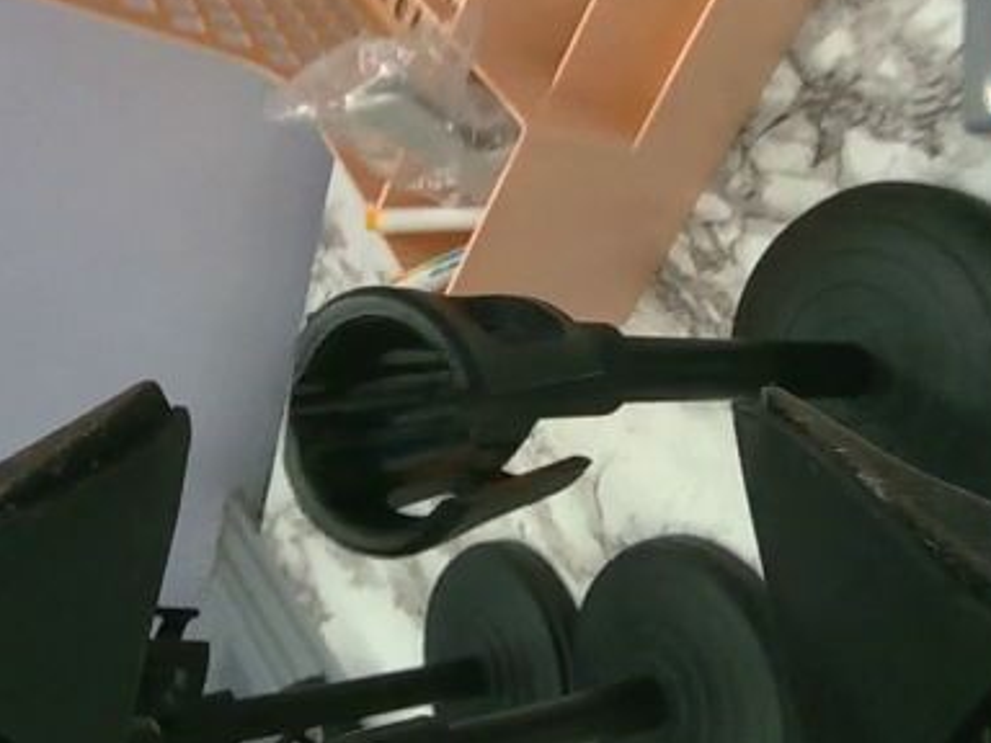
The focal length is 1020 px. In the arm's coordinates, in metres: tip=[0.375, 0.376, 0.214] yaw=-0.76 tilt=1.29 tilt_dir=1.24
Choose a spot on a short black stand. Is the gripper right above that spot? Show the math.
Short black stand: at (907, 308)
Going straight down, the gripper lands at: (480, 411)
Error right in the picture: about -0.042 m (measured parallel to the ground, though from here the point appears right of the landing spot)
Error up in the picture: about 0.036 m
Picture right, in the arm's axes = (cos(yaw), sin(yaw)) = (cos(-0.76), sin(-0.76)) = (0.725, -0.689)
Picture up, in the arm's axes = (-sin(yaw), cos(yaw)) = (0.689, 0.725)
Move = error right * picture right + error up * picture up = -0.042 * (0.725, -0.689) + 0.036 * (0.689, 0.725) = (-0.006, 0.055) m
New position = tip + move = (0.375, 0.376) + (-0.006, 0.055) = (0.369, 0.431) m
Length of the move = sqrt((-0.006)^2 + 0.055^2) = 0.055 m
Lined up (within 0.02 m)? 0.055 >= 0.02, so no
